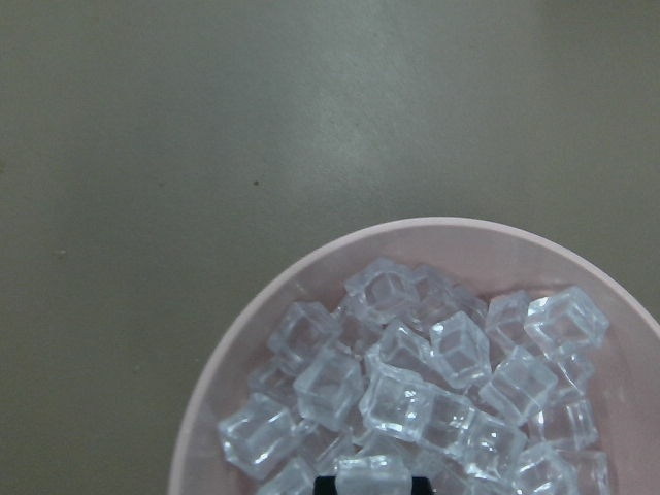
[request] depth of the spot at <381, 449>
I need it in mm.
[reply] 199 mm
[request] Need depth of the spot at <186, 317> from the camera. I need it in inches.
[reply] 10.4 in
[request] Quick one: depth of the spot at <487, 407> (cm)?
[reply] 21.0 cm
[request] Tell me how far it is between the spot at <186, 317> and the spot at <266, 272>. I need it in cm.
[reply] 5.1 cm
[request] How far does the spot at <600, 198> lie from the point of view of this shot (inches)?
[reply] 12.2 in
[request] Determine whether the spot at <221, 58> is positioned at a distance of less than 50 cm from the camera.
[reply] yes
